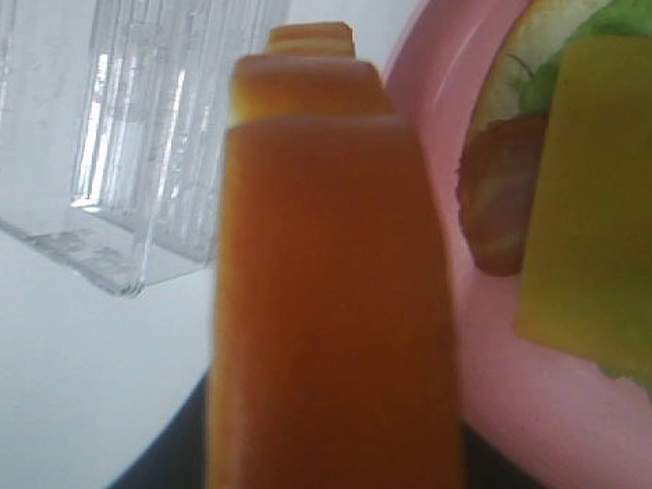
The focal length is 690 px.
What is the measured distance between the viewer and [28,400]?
0.42m

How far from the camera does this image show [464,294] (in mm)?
236

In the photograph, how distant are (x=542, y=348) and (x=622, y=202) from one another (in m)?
0.06

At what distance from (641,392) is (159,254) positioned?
20.9 cm

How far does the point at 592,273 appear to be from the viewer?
19.0 centimetres

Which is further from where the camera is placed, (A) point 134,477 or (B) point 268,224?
(A) point 134,477

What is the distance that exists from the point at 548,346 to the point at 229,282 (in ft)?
0.54

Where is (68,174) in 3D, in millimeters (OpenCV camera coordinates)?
(-141, -38, 376)

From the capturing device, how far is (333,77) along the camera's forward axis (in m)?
0.08

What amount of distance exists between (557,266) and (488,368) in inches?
2.01

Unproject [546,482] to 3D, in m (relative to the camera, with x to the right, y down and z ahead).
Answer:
(0.066, 0.071, 0.219)

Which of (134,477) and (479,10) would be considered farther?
(479,10)

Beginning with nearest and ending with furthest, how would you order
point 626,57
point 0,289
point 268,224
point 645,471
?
point 268,224 < point 626,57 < point 645,471 < point 0,289

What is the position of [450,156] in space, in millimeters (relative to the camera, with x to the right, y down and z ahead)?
(42, -30, 237)

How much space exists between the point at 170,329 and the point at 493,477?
0.904 feet

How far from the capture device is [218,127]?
1.009 ft

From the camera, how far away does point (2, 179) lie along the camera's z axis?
37.3 cm

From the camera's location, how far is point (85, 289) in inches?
14.88

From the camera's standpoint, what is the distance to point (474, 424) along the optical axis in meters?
0.23

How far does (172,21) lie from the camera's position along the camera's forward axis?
0.32 metres

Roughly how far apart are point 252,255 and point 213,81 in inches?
10.46

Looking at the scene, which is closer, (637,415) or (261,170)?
(261,170)

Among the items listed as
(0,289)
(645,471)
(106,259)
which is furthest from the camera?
(0,289)
